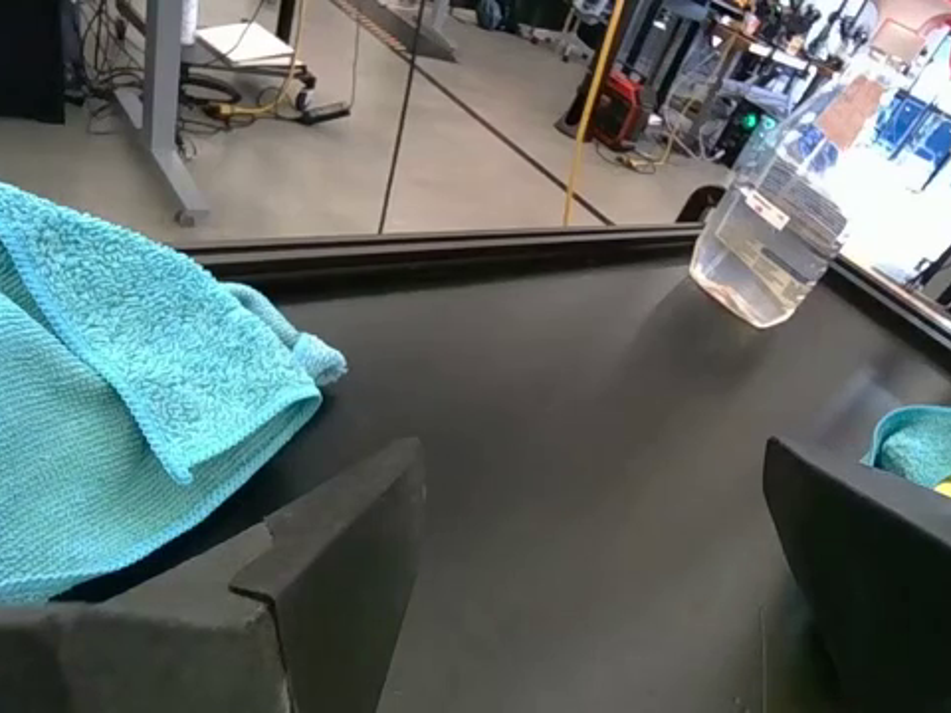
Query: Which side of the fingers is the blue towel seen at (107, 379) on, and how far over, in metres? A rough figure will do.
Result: left by 0.14 meters
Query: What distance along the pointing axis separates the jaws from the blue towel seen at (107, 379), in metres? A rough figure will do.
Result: 0.09 meters
